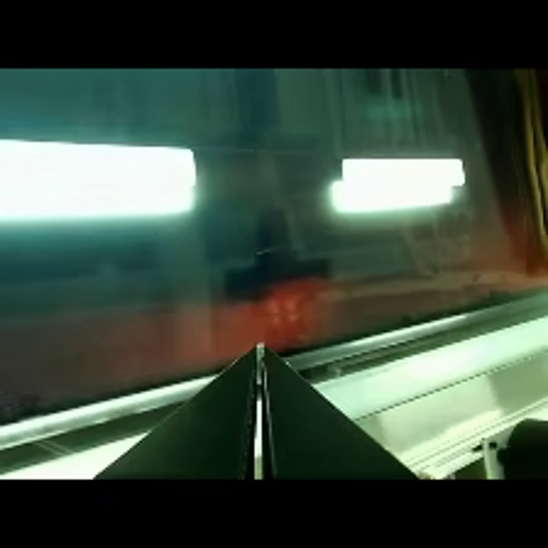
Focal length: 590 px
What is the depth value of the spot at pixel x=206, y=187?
Roughly 45.2 cm
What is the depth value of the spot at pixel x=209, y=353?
Roughly 44.3 cm
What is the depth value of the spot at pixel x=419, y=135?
Roughly 60.6 cm
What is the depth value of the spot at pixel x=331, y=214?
Roughly 52.6 cm
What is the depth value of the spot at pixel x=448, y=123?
Roughly 63.6 cm
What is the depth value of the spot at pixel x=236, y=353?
Roughly 45.6 cm
